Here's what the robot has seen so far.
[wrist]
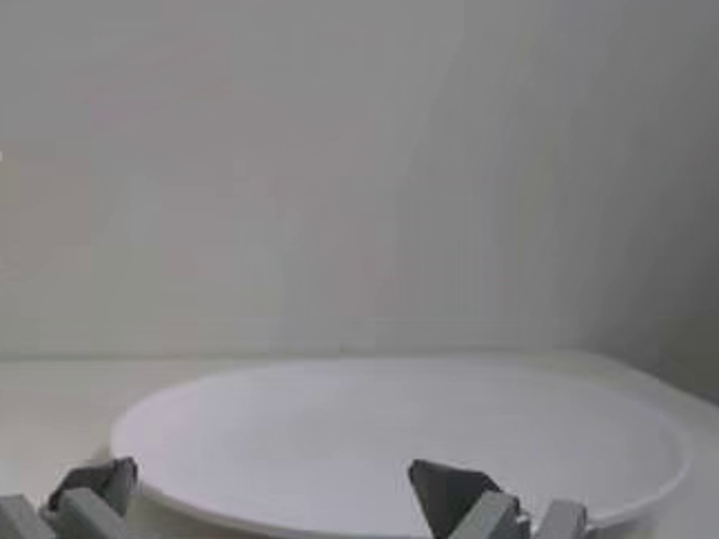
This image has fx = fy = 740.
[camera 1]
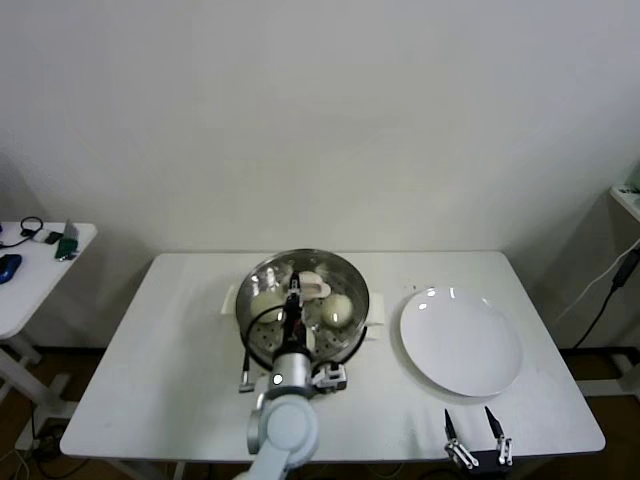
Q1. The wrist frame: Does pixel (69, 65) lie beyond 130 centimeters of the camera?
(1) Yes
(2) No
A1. 2

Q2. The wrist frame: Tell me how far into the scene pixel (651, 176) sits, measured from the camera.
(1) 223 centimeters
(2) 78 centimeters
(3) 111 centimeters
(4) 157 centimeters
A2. 2

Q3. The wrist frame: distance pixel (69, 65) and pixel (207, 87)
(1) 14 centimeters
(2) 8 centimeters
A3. 1

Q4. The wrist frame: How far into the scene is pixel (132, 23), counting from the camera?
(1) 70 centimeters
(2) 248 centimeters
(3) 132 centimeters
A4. 1

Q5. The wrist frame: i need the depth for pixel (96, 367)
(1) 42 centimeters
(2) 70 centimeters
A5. 2

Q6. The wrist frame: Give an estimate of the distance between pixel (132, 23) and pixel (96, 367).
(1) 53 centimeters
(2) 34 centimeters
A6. 2

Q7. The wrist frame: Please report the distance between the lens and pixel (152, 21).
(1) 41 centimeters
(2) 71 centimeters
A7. 2

